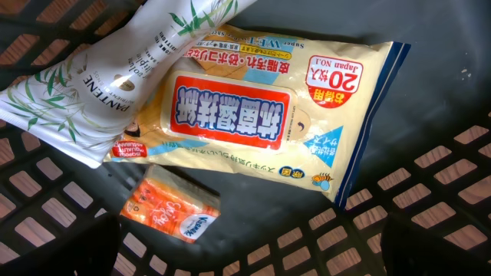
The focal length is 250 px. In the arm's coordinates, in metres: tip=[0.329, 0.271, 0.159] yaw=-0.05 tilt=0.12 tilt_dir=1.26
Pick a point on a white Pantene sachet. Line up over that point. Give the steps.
White Pantene sachet: at (116, 70)
Going straight down, the gripper lands at: (241, 142)
Gap right in the image ≈ -0.070 m
Gap up in the image ≈ 0.053 m
Image right, in the arm's axes = (cos(yaw), sin(yaw)) = (cos(-0.05), sin(-0.05)) = (0.999, -0.050)
Image up, in the arm's axes = (-sin(yaw), cos(yaw)) = (0.050, 0.999)
Move = gap right * image right + gap up * image up = -0.070 * (0.999, -0.050) + 0.053 * (0.050, 0.999) = (-0.067, 0.056) m
Target = tip + move = (0.329, 0.271) + (-0.067, 0.056) = (0.262, 0.327) m
Distance to move = sqrt((-0.067)^2 + 0.056^2) = 0.087 m
Lined up already (within 0.02 m)? 0.087 >= 0.02, so no
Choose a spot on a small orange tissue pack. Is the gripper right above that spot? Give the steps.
Small orange tissue pack: at (170, 208)
Going straight down, the gripper lands at: (241, 142)
Gap right in the image ≈ -0.060 m
Gap up in the image ≈ -0.065 m
Image right, in the arm's axes = (cos(yaw), sin(yaw)) = (cos(-0.05), sin(-0.05)) = (0.999, -0.050)
Image up, in the arm's axes = (-sin(yaw), cos(yaw)) = (0.050, 0.999)
Move = gap right * image right + gap up * image up = -0.060 * (0.999, -0.050) + (-0.065) * (0.050, 0.999) = (-0.063, -0.062) m
Target = tip + move = (0.329, 0.271) + (-0.063, -0.062) = (0.266, 0.209) m
Distance to move = sqrt((-0.063)^2 + (-0.062)^2) = 0.088 m
Lined up (within 0.02 m)? 0.088 >= 0.02, so no
